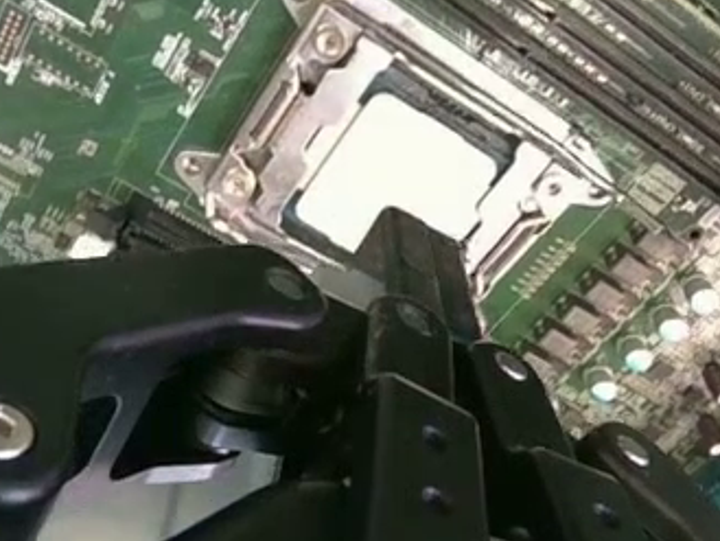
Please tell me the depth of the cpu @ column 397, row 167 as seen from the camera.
Looks like 0.227 metres.
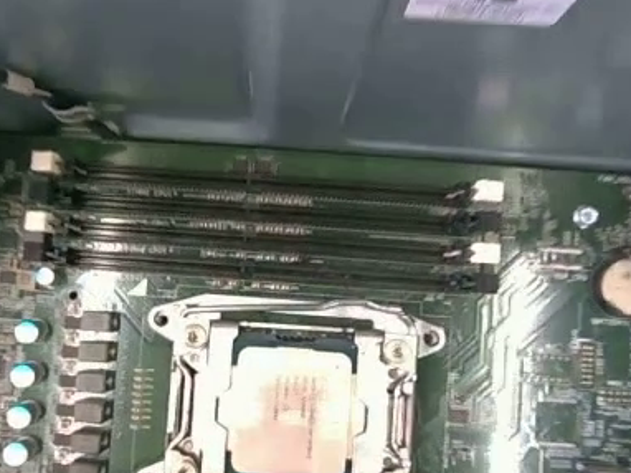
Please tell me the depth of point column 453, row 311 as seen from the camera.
Looks like 0.236 metres.
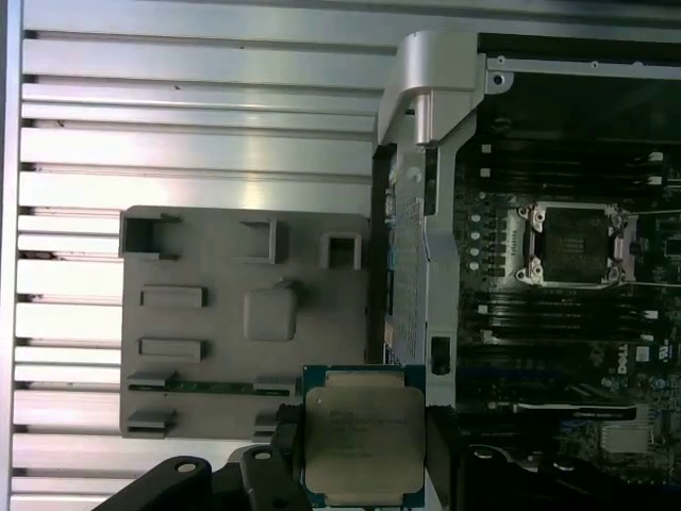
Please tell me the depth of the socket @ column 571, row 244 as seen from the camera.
Looks like 0.370 metres.
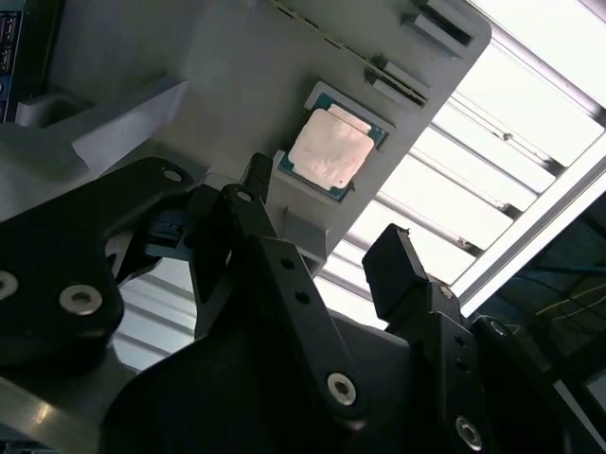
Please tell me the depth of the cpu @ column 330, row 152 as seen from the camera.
Looks like 0.231 metres.
